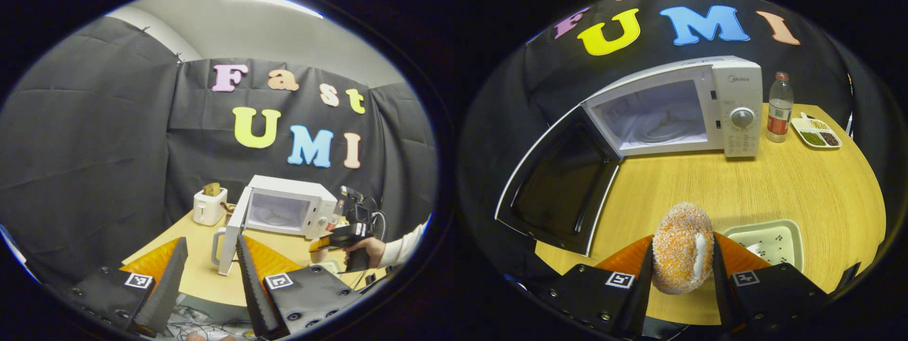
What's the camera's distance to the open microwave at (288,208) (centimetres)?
74.7
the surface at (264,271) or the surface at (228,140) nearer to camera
surface at (264,271)
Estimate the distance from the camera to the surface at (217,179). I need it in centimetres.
116.5
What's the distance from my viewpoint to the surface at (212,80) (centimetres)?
107.2
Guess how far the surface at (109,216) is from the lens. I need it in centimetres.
63.1
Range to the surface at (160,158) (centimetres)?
105.1
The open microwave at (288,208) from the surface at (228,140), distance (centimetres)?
68.7
